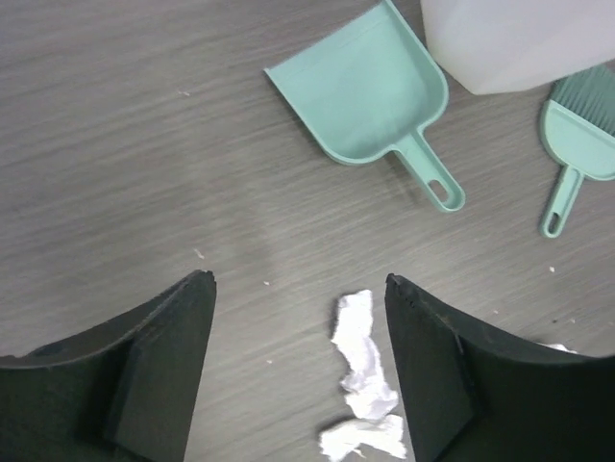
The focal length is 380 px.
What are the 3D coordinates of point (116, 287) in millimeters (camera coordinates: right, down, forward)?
(-167, 47, 328)

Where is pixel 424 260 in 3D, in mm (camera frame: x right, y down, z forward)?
(116, 27, 377)

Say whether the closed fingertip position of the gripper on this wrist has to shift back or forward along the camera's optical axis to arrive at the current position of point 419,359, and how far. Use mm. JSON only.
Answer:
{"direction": "back", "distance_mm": 47}

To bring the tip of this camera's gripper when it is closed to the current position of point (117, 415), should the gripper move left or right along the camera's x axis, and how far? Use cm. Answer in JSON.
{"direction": "left", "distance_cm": 3.3}

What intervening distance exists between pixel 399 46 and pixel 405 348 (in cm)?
34.4

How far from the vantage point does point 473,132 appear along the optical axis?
0.387m

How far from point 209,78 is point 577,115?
1.274ft

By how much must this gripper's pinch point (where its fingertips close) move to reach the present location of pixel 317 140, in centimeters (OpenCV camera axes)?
(1.1, -10.0, 18.4)

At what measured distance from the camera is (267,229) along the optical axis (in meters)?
0.351

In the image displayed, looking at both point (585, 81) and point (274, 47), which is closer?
point (274, 47)

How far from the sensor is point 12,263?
313 millimetres

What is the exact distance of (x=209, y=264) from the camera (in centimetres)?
34.2

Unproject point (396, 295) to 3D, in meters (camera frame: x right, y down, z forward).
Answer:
(0.029, 0.021, 0.126)

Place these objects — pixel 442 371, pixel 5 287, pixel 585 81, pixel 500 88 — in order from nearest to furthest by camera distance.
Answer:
pixel 442 371 → pixel 5 287 → pixel 500 88 → pixel 585 81

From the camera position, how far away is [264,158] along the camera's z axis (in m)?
0.350

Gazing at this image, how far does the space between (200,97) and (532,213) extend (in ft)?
1.171

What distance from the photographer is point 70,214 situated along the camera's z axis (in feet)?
1.054

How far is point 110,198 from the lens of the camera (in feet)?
1.073

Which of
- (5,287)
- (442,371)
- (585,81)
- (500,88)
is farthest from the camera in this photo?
(585,81)

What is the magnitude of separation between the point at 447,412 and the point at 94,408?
0.234 ft

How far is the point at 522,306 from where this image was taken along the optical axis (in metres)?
0.396

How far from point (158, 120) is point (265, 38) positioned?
0.126 metres

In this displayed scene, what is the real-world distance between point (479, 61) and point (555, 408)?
35.8 centimetres

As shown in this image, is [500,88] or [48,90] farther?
[500,88]

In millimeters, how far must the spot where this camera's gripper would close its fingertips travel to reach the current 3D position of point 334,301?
219

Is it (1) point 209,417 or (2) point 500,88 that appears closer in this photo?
(1) point 209,417

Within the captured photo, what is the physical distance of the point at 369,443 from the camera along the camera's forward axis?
359 millimetres
